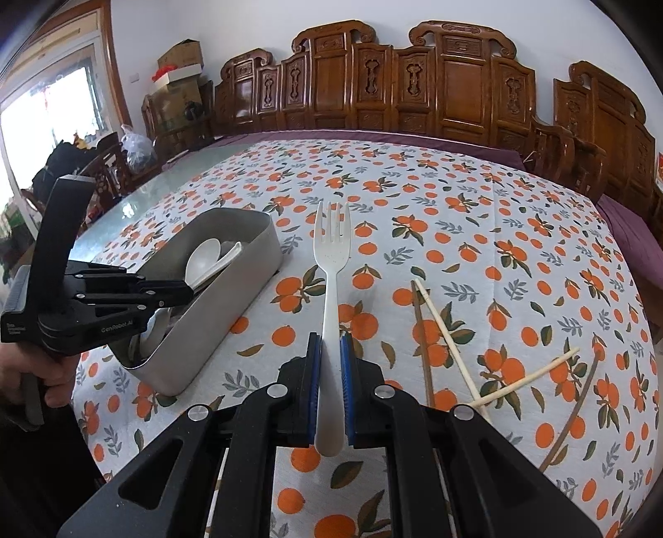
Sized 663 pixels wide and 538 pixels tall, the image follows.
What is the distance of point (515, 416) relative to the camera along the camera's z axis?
134 millimetres

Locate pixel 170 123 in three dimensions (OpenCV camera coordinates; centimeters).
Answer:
(-124.3, -121.4, 141.2)

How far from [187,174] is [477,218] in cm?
77.4

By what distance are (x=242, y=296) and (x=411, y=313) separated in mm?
156

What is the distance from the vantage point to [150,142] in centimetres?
137.8

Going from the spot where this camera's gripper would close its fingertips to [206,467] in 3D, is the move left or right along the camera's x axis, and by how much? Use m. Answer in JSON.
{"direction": "left", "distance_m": 0.036}

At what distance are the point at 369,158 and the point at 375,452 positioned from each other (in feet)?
1.724

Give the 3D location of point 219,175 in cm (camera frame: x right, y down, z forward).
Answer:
(-28.1, -26.3, 56.6)

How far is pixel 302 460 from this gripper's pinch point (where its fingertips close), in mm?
90

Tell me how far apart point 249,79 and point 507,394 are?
2.012m

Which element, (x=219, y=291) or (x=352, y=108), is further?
(x=352, y=108)

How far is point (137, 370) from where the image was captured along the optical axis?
14.1 cm

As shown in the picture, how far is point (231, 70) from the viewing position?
1.317 m

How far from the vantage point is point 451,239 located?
0.928 ft

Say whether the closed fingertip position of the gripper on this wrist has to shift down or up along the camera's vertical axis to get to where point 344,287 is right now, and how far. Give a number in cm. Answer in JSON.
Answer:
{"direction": "up", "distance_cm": 2.8}

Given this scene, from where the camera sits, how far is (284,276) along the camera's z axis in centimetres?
27.1

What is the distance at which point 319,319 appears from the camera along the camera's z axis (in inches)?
8.89

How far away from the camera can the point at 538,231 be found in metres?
0.278

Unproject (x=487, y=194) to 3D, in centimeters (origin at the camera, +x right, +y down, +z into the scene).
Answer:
(26.8, -14.4, 35.9)

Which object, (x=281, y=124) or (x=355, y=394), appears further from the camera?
(x=281, y=124)

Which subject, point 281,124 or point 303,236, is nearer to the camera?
point 303,236

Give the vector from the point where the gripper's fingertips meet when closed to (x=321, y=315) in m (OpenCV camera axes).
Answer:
(-0.009, -0.004, 0.099)

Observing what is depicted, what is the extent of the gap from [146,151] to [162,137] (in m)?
0.176

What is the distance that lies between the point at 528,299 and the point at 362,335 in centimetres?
18.1

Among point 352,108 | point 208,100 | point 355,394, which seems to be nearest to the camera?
point 355,394

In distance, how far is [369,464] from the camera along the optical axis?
0.135 metres

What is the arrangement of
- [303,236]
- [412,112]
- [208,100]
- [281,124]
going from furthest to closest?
1. [208,100]
2. [281,124]
3. [412,112]
4. [303,236]
